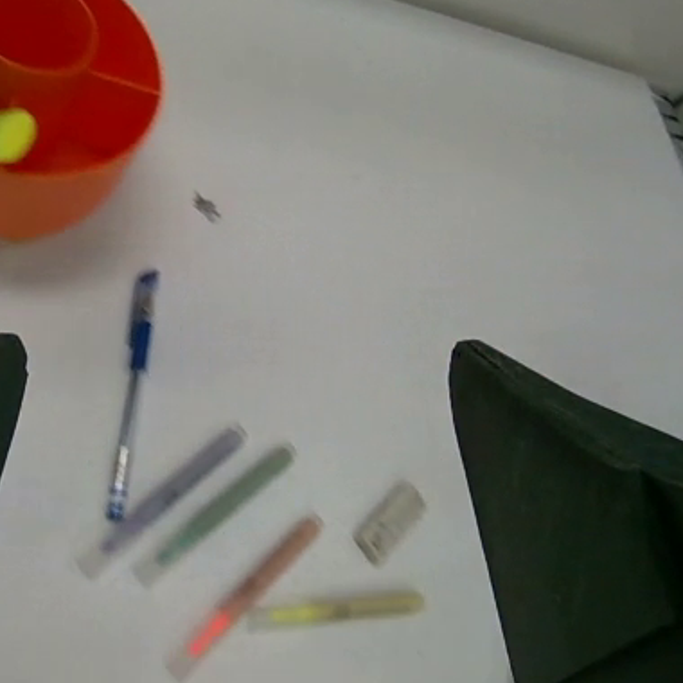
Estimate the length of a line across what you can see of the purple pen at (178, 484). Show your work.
True span: about 11.8 cm
Edge pixels: (83, 569), (242, 428)
Span in the image = sqrt((242 - 83)^2 + (569 - 428)^2) = 213 px
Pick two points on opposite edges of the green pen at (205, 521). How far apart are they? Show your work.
True span: about 11.8 cm
Edge pixels: (138, 579), (291, 448)
Span in the image = sqrt((291 - 138)^2 + (579 - 448)^2) = 201 px
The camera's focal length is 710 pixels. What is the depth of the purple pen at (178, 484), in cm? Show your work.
Distance = focal length * true span / span in the image = 710 * 11.8 / 213 = 39.3 cm
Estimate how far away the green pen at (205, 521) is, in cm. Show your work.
Distance = focal length * true span / span in the image = 710 * 11.8 / 201 = 41.7 cm
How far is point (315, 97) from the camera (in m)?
0.579
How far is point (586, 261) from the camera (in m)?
0.653
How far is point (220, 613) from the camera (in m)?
0.378
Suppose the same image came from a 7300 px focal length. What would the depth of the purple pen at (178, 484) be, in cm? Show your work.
Distance = focal length * true span / span in the image = 7300 * 11.8 / 213 = 404.4 cm
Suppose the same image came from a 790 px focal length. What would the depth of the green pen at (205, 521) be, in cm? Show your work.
Distance = focal length * true span / span in the image = 790 * 11.8 / 201 = 46.4 cm
